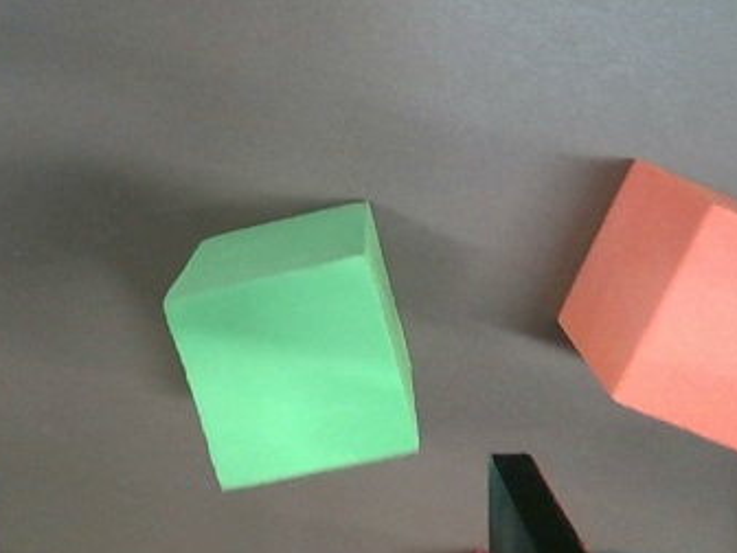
Query: aim check on the orange block located at (731, 312), tolerance 2 inches
Result: Nope
Query: Forward gap along the approach axis between gripper tips and the orange block located at (731, 312), in inches? No need to be exact. Tell me briefly.
Result: Roughly 3 inches ahead of the tips.
